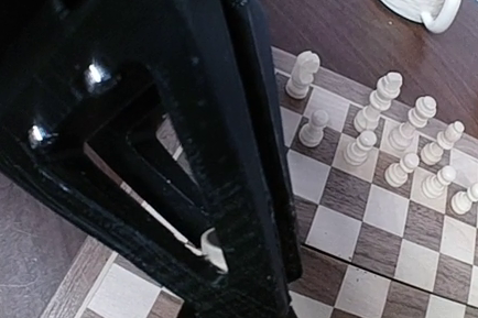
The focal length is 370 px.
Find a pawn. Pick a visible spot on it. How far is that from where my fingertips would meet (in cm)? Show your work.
Where the fingertips would meet: pixel (236, 309), depth ≈ 9.2 cm
Pawn: pixel (311, 133), depth ≈ 24.5 cm
Forward = object depth - fingertip depth = 24.5 - 9.2 = 15.3 cm
Right of the fingertips ≈ 5.2 cm
Down from the fingertips ≈ -3.8 cm
Total distance = √(forward² + right² + down²) = √(15.3² + 5.2² + (-3.8)²) = 16.6 cm
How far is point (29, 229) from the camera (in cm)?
21.3
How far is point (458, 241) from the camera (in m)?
0.213
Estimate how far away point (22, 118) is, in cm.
7.0
